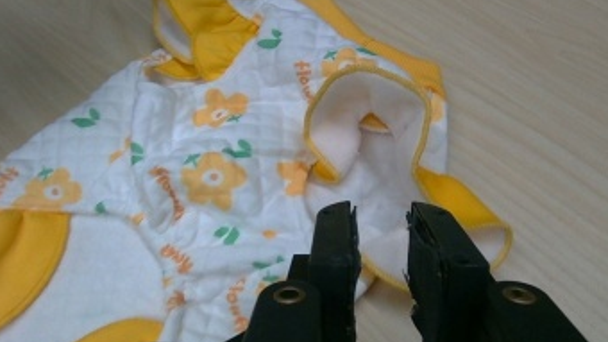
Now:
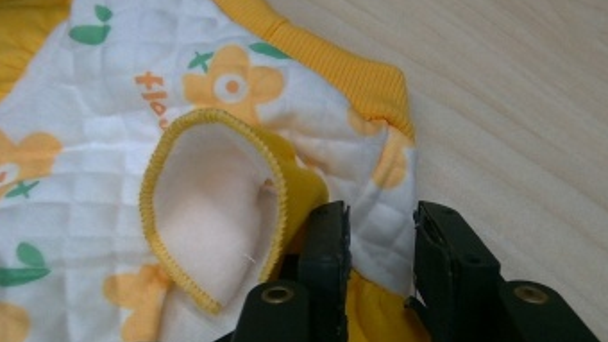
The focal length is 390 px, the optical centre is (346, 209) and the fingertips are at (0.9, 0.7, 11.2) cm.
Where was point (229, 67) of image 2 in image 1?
[346, 57]
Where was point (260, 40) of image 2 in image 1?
[361, 46]
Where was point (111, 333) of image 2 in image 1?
[280, 191]
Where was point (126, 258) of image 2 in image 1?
[287, 153]
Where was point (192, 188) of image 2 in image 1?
[325, 117]
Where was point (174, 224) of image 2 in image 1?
[317, 134]
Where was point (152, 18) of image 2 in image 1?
[303, 35]
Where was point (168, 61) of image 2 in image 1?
[312, 56]
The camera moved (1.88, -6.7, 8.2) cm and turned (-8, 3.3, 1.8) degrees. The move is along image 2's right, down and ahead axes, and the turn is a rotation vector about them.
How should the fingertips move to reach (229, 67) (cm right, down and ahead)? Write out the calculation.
Match in image 1: (346, 57)
Lens distortion: small
Corrected for the turn = (346, 57) rotated by (8, -3.3, -1.8) degrees = (317, -10)
Disparity in x = 317 - 229 = 88 px
Pixels from centre = 317 - 346 = -29 px
Depth = (focal length * move right - pixels from centre * move ahead) / disparity = (390 * 1.88 - (-29) * 8.2) / 88 = (733.2 - (-237.8)) / 88 = 971 / 88 = 11.0 cm
Right of the camera = (x - centre x) * depth / focal length = (229 - 346) * 11.0 / 390 = -3.3 cm
Down from the camera = (y - centre y) * depth / focal length = (67 - 209) * 11.0 / 390 = -4.0 cm
Offset = (right, down, depth) - fingertips = (-3.3, -4.0, 11.0) - (0.9, 0.7, 11.2) = (-4.2, -4.7, -0.2) cm
Between the fingers? no
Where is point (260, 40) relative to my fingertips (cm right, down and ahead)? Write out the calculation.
Match in image 1: (361, 46)
Lens distortion: small
Corrected for the turn = (361, 46) rotated by (8, -3.3, -1.8) degrees = (332, -22)
Disparity in x = 332 - 260 = 72 px
Pixels from centre = 332 - 346 = -14 px
Depth = (focal length * move right - pixels from centre * move ahead) / disparity = (390 * 1.88 - (-14) * 8.2) / 72 = (733.2 - (-114.8)) / 72 = 848 / 72 = 11.8 cm
Right of the camera = (x - centre x) * depth / focal length = (260 - 346) * 11.8 / 390 = -2.6 cm
Down from the camera = (y - centre y) * depth / focal length = (40 - 209) * 11.8 / 390 = -5.1 cm
Offset = (right, down, depth) - fingertips = (-2.6, -5.1, 11.8) - (0.9, 0.7, 11.2) = (-3.5, -5.8, 0.6) cm
Between the fingers? no
